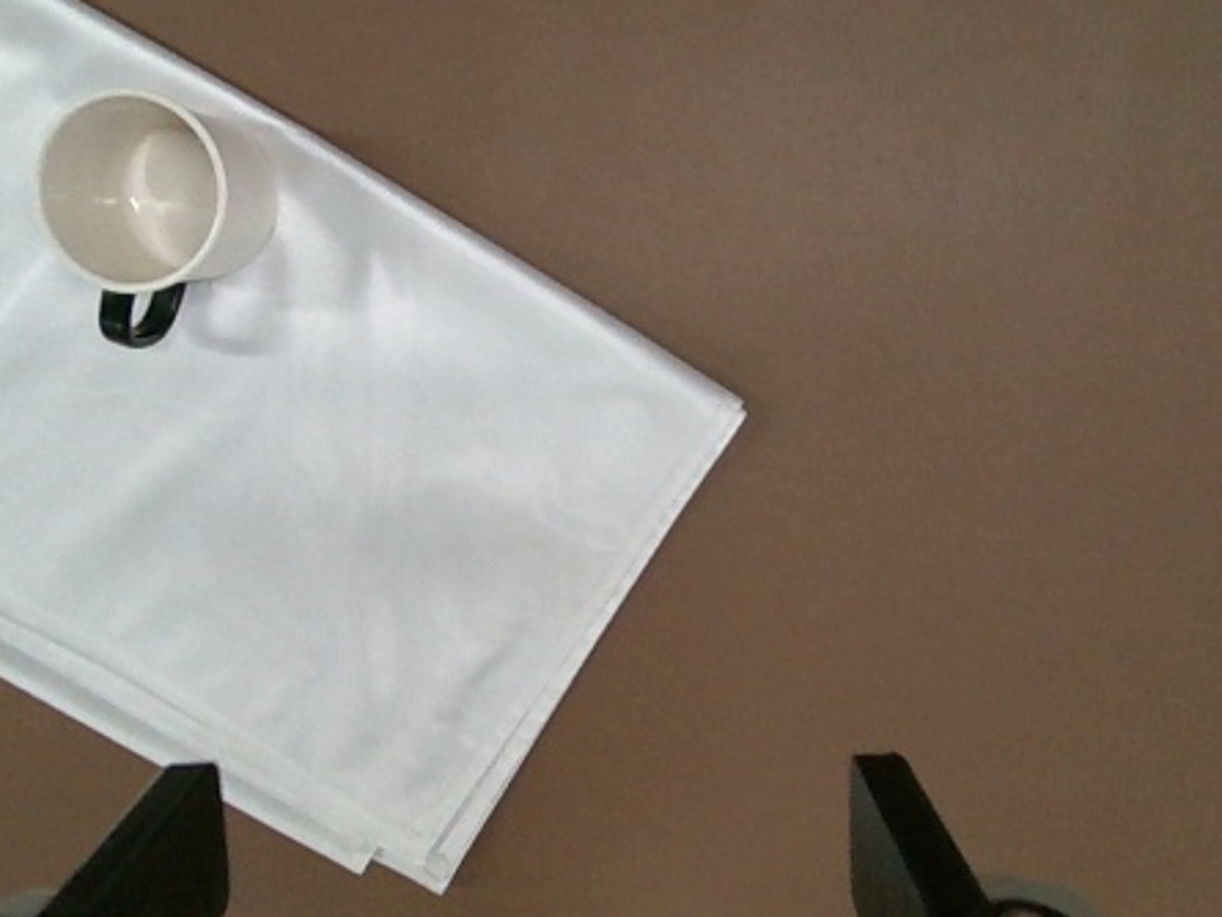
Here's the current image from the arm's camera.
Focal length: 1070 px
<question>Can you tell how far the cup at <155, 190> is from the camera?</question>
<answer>I'd say 57.7 cm.</answer>
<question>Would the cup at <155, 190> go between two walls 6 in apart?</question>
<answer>yes</answer>
